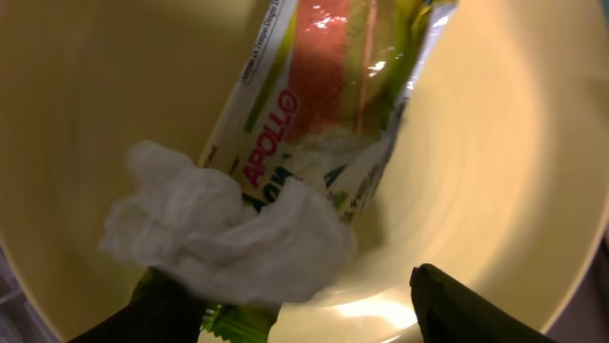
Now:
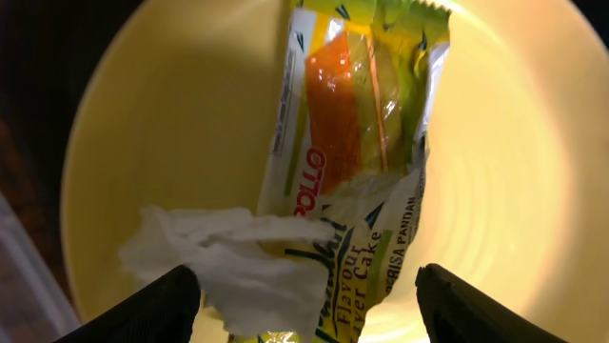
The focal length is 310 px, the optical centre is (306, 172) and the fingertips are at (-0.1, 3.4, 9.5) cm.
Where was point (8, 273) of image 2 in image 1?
out of view
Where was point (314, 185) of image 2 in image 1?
[280, 129]
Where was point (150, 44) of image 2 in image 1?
out of view
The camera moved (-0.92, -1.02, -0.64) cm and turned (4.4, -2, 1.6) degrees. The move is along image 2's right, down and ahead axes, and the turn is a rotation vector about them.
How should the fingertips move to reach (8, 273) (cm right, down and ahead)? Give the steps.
Same point in image 1: out of view, so can't triangulate
Estimated depth ~ 10.6 cm
Right of the camera = (x - centre x) * depth / focal length = (8 - 306) * 10.6 / 310 = -10.2 cm
Down from the camera = (y - centre y) * depth / focal length = (273 - 172) * 10.6 / 310 = 3.5 cm
From the fingertips = (right, down, depth) - fingertips = (-10.2, 3.5, 10.6) - (-0.1, 3.4, 9.5) = (-10.1, 0.1, 1.1) cm
Is that point where the fingertips would close? no
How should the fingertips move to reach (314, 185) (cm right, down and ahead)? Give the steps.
Same point in image 1: (280, 129)
Lens distortion: small
Without the rotation = (280, 129) rotated by (-4.4, 2, -1.6) degrees = (290, 154)
Shift in y = 154 - 185 = -31 px
Pixels from centre = 154 - 172 = -18 px
Depth = (focal length * move down - pixels from centre * move ahead) / shift = (310 * (-1.02) - (-18) * (-0.64)) / (-31) = (-316.2 - 11.52) / (-31) = -327.72 / (-31) = 10.6 cm
Right of the camera = (x - centre x) * depth / focal length = (314 - 306) * 10.6 / 310 = 0.3 cm
Down from the camera = (y - centre y) * depth / focal length = (185 - 172) * 10.6 / 310 = 0.4 cm
From the fingertips = (right, down, depth) - fingertips = (0.3, 0.4, 10.6) - (-0.1, 3.4, 9.5) = (0.4, -3.0, 1.1) cm
Is that point where the fingertips would close? no
